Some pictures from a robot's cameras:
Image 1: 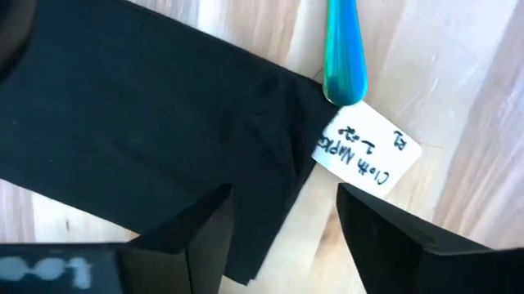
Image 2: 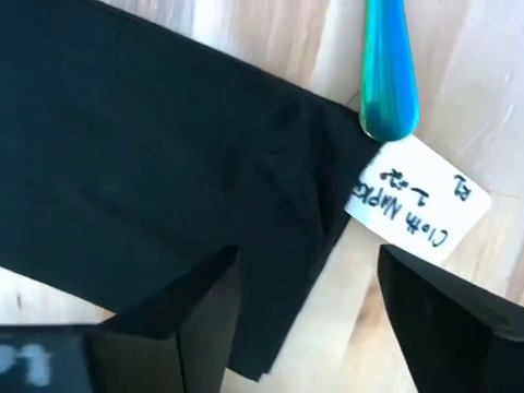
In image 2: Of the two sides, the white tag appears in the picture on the right.
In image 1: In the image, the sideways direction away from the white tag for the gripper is left.
